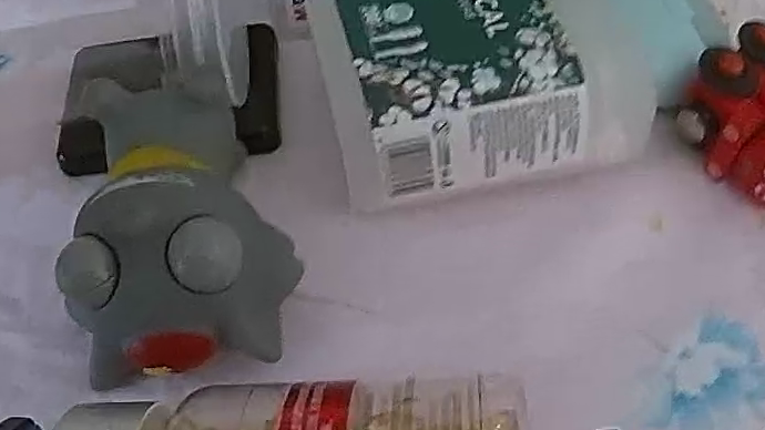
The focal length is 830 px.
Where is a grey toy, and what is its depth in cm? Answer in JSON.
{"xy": [169, 267], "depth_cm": 18.2}
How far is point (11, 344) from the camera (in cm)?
21.3
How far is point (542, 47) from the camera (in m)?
0.20
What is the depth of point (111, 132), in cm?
20.8
